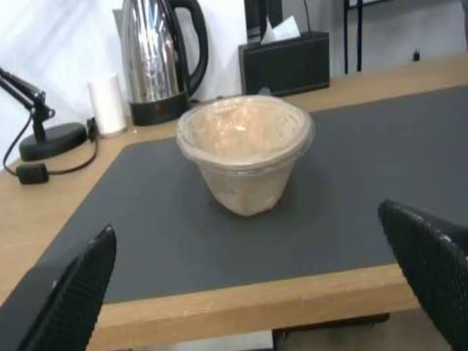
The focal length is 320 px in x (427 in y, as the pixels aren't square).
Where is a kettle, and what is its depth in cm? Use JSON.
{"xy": [161, 84], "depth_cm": 71.6}
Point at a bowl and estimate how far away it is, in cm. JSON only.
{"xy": [246, 140], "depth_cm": 41.9}
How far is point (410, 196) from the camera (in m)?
0.319
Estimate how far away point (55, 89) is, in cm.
87.1
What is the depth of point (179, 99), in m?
0.749
